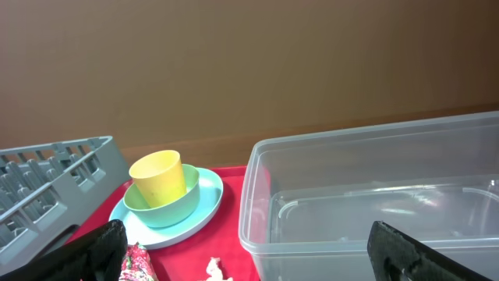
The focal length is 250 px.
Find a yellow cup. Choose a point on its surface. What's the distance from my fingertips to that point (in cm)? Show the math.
Where the fingertips would meet: pixel (246, 232), depth ≈ 9.5 cm
Yellow cup: pixel (157, 172), depth ≈ 36.4 cm
Forward = object depth - fingertip depth = 36.4 - 9.5 = 26.9 cm
Right of the fingertips ≈ -13.0 cm
Down from the fingertips ≈ 1.3 cm
Distance = √(forward² + right² + down²) = √(26.9² + (-13.0)² + 1.3²) = 29.9 cm
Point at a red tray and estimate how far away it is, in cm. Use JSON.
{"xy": [181, 260], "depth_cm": 31.7}
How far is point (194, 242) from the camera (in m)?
0.340
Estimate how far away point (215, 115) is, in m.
0.634
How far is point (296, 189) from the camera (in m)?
0.378
